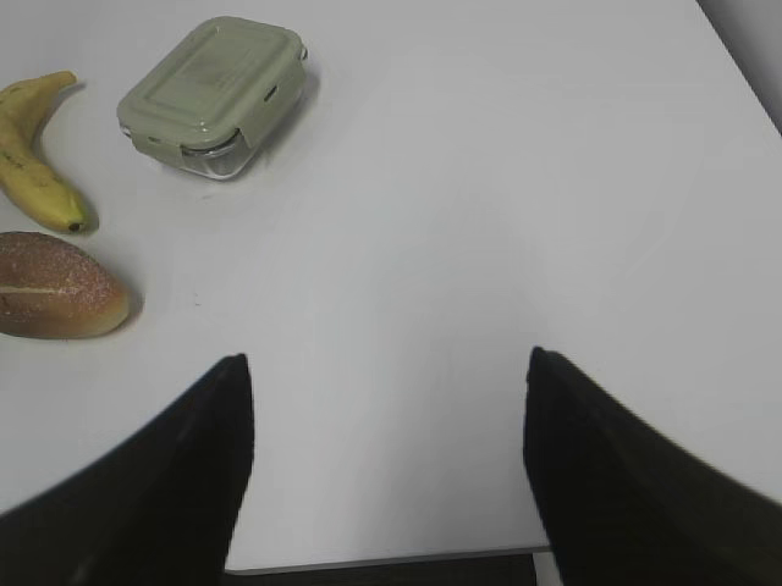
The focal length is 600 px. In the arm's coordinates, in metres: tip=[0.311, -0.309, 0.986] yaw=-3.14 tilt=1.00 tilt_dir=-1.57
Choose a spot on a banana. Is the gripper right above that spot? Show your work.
Banana: pixel (39, 192)
Spot straight below the gripper: (382, 556)
Error right in the image ~ -0.245 m
Error up in the image ~ 0.244 m
Image right, in the arm's axes = (cos(yaw), sin(yaw)) = (cos(-3.14), sin(-3.14)) = (-1.000, -0.002)
Image up, in the arm's axes = (-sin(yaw), cos(yaw)) = (0.002, -1.000)
Move = error right * image right + error up * image up = -0.245 * (-1.000, -0.002) + 0.244 * (0.002, -1.000) = (0.245, -0.244) m
Goal = tip + move = (0.311, -0.309) + (0.245, -0.244) = (0.556, -0.553) m
Distance to move = sqrt(0.245**2 + (-0.244)**2) = 0.346 m
Lined up (within 0.02 m)? 0.346 >= 0.02, so no
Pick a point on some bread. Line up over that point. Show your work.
Bread: pixel (58, 293)
Spot straight below the gripper: (382, 556)
Error right in the image ~ -0.191 m
Error up in the image ~ 0.142 m
Image right, in the arm's axes = (cos(yaw), sin(yaw)) = (cos(-3.14), sin(-3.14)) = (-1.000, -0.002)
Image up, in the arm's axes = (-sin(yaw), cos(yaw)) = (0.002, -1.000)
Move = error right * image right + error up * image up = -0.191 * (-1.000, -0.002) + 0.142 * (0.002, -1.000) = (0.191, -0.142) m
Goal = tip + move = (0.311, -0.309) + (0.191, -0.142) = (0.502, -0.451) m
Distance to move = sqrt(0.191**2 + (-0.142)**2) = 0.238 m
Already lined up (within 0.02 m)? 0.238 >= 0.02, so no
